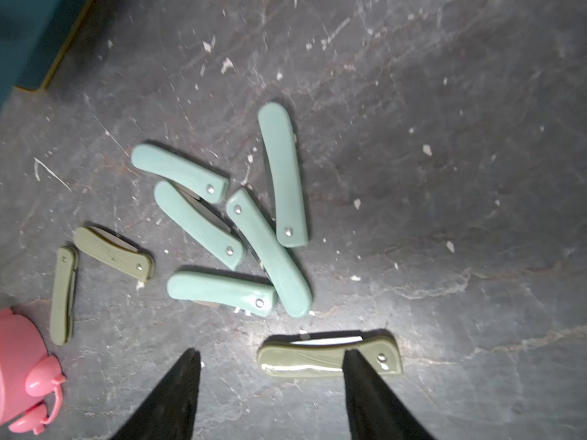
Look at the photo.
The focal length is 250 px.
<question>Tell the distance of the fingers tips to the pink alarm clock at pixel column 3, row 370. A rough figure will do. Write numbers in words.</question>
<answer>thirty-four centimetres</answer>
